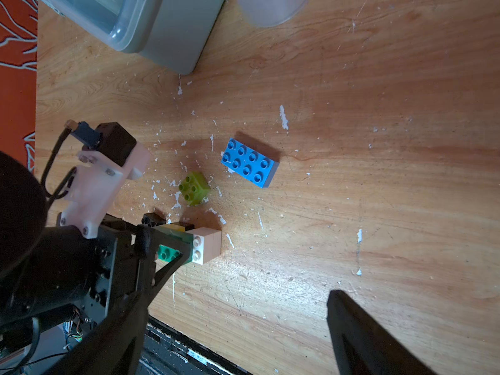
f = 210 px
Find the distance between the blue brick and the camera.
0.241m, roughly.
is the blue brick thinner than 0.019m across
No.
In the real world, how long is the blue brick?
0.066m, roughly.
